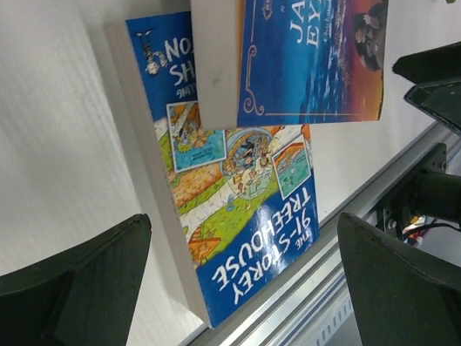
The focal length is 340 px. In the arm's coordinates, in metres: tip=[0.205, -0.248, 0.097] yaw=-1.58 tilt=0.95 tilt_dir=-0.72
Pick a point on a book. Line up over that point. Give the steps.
Book: pixel (239, 186)
Where the gripper would land: (172, 196)
Offset right in the image ~ 0.050 m
Offset up in the image ~ -0.003 m
Image right, in the arm's axes = (cos(yaw), sin(yaw)) = (cos(-1.58), sin(-1.58)) = (-0.009, -1.000)
Image up, in the arm's axes = (-sin(yaw), cos(yaw)) = (1.000, -0.009)
Move = offset right * image right + offset up * image up = 0.050 * (-0.009, -1.000) + (-0.003) * (1.000, -0.009) = (-0.003, -0.050) m
Goal = tip + move = (0.205, -0.248) + (-0.003, -0.050) = (0.202, -0.298) m
Length of the move = sqrt((-0.003)**2 + (-0.050)**2) = 0.050 m
Already lined up (within 0.02 m)? 0.050 >= 0.02, so no
